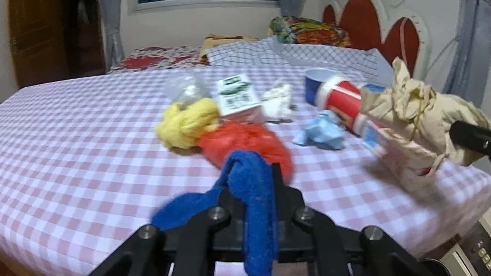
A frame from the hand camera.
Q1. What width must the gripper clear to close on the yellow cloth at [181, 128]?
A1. about 4.4 centimetres

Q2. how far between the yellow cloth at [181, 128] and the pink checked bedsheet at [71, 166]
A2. about 16.1 centimetres

